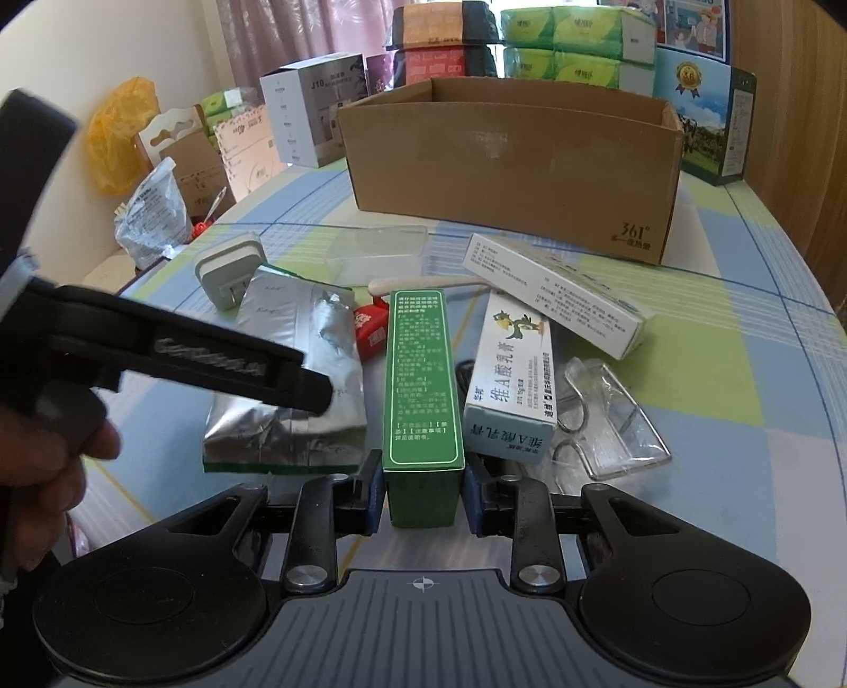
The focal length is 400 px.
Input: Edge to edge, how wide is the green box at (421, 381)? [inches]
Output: I'd put it at 1.0 in.
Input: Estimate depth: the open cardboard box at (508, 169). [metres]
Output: It's roughly 0.312 m from the lens.
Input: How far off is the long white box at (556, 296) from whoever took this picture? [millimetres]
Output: 221 mm or so.
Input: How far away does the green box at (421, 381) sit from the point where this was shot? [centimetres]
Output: Close to 14.5 cm.
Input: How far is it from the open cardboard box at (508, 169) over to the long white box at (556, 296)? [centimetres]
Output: About 16.0 cm apart.
